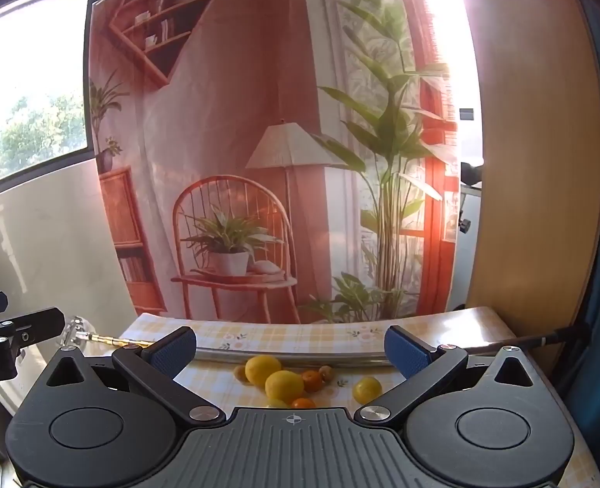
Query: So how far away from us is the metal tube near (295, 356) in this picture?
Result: ~0.496 m
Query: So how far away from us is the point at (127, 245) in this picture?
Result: ~0.986 m
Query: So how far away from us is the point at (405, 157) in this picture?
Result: ~0.728 m
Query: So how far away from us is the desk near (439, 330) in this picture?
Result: ~0.556 m
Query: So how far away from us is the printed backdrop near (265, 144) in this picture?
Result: ~0.780 m
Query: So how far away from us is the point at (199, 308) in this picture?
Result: ~1.034 m
